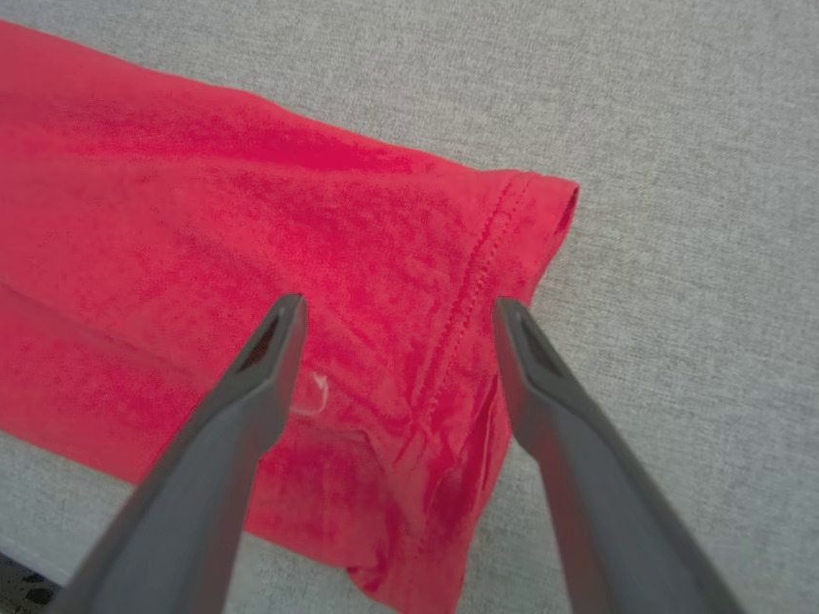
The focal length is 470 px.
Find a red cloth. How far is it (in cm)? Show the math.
Position in the image: (149, 209)
Edges: (57, 453), (171, 76)
Size in the image = √((171 − 57)² + (453 − 76)²) = 394 px
True size ≈ 14.1 cm
Depth = focal length × true size / size in the image = 470 × 14.1 / 394 = 16.8 cm
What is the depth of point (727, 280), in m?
0.15
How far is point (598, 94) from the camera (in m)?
0.17
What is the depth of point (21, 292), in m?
0.17
